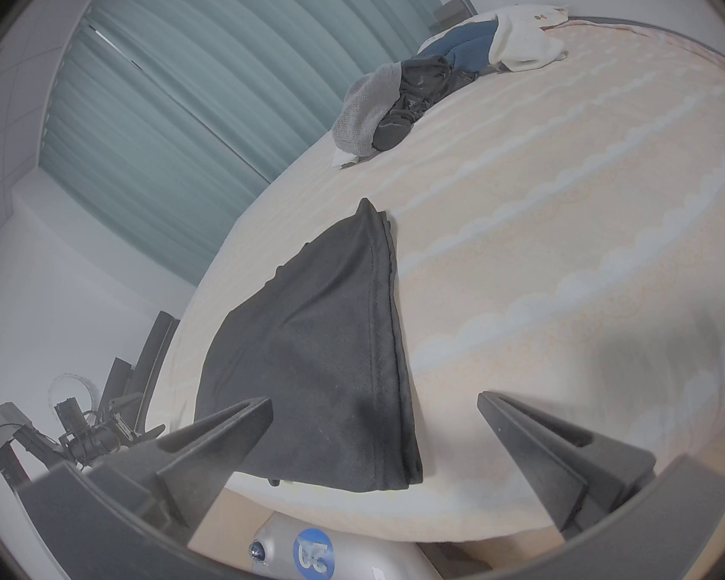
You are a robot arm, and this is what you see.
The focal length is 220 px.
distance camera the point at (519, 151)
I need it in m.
0.152
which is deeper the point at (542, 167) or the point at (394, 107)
point at (394, 107)
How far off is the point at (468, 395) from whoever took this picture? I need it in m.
0.095
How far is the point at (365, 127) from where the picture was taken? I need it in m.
0.312
